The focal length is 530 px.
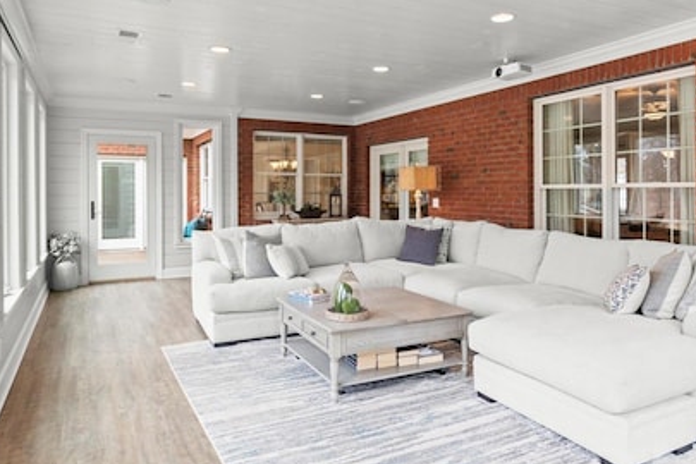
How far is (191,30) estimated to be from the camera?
396 cm

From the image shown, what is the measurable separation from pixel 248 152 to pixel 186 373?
4708 millimetres

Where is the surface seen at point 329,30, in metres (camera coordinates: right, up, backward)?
(-0.15, 1.57, -3.98)

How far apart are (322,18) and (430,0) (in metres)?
0.81

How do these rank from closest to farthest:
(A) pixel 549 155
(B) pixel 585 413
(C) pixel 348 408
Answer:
(B) pixel 585 413
(C) pixel 348 408
(A) pixel 549 155

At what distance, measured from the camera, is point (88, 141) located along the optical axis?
23.2 ft

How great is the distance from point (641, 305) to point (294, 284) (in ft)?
8.59

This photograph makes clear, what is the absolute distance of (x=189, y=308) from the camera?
19.0 ft

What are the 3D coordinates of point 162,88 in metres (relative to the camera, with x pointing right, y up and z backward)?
(-2.24, 1.74, -6.28)

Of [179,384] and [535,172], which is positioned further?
[535,172]

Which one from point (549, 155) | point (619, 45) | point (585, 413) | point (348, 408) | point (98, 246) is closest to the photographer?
point (585, 413)

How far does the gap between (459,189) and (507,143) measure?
38.3 inches

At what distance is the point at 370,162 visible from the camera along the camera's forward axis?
27.4 ft

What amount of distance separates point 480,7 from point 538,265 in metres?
2.21

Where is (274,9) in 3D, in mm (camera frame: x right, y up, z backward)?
(-503, 1520, -3491)

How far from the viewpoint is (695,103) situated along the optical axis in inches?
154

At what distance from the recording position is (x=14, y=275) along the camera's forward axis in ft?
13.1

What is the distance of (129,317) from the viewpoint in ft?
17.7

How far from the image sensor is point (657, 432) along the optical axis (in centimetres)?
246

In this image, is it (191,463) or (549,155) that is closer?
(191,463)

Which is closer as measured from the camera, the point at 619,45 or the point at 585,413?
the point at 585,413

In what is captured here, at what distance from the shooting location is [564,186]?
202 inches

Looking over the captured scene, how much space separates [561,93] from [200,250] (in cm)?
381
